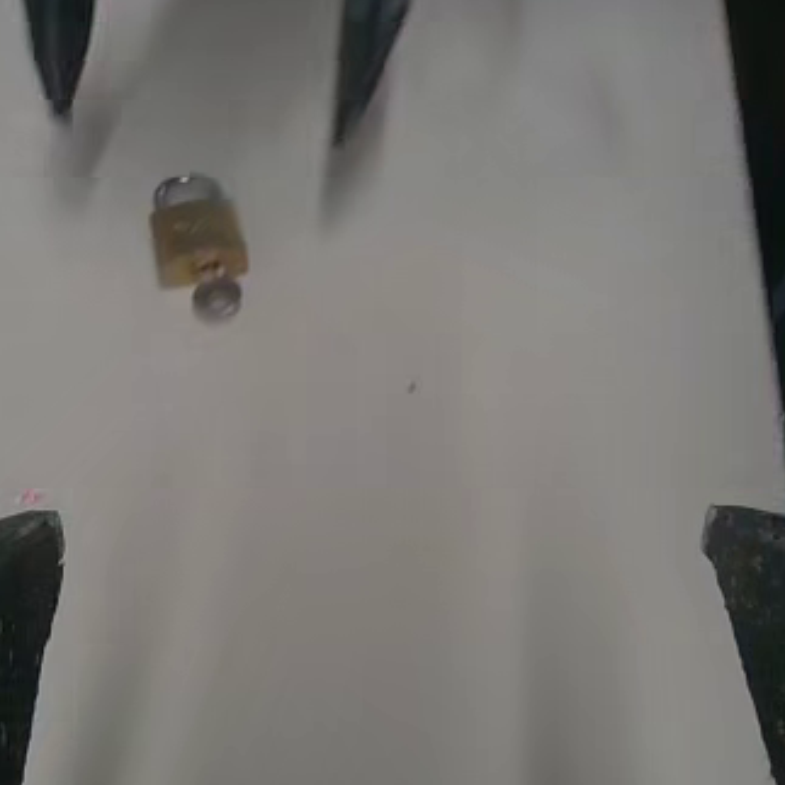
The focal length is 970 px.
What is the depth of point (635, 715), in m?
0.18
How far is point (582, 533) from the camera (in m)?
0.20
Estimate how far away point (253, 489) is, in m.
0.21
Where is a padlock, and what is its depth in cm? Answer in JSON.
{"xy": [200, 241], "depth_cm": 24.5}
